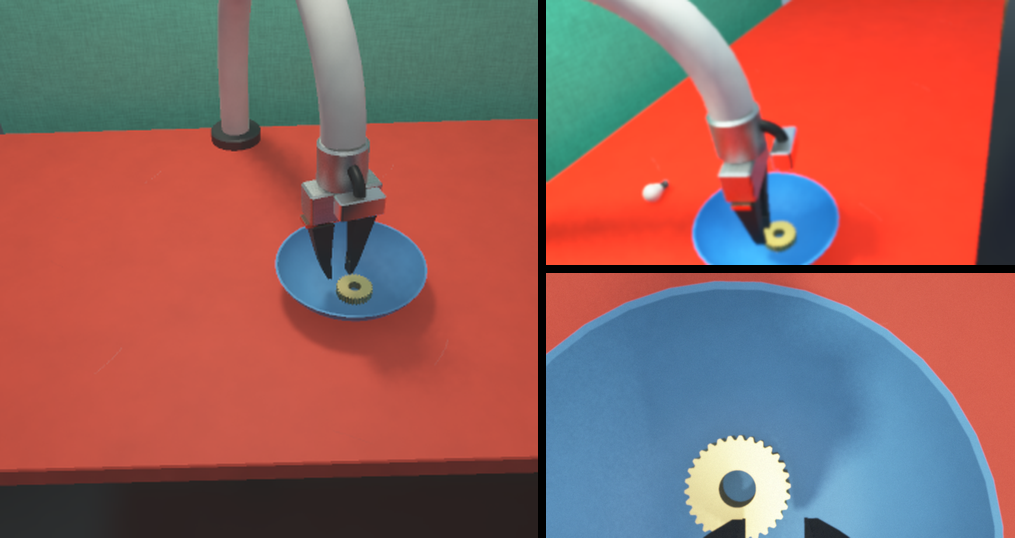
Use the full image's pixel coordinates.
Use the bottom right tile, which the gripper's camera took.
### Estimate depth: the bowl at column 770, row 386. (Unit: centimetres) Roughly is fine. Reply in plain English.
Estimated at 14 cm.

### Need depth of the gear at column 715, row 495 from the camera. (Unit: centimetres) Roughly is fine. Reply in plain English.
Maybe 13 cm.

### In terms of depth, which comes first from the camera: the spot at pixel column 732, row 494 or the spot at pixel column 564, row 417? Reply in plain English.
The nearer one is the spot at pixel column 564, row 417.

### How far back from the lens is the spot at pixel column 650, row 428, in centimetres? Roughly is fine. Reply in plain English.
14 cm or so.

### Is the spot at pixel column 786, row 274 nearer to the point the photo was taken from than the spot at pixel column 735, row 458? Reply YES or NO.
NO

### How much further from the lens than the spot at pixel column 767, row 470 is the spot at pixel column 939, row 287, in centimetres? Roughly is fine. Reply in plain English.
2 cm.

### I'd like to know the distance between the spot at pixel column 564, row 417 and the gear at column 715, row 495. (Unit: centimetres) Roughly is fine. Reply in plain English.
It's about 7 cm.

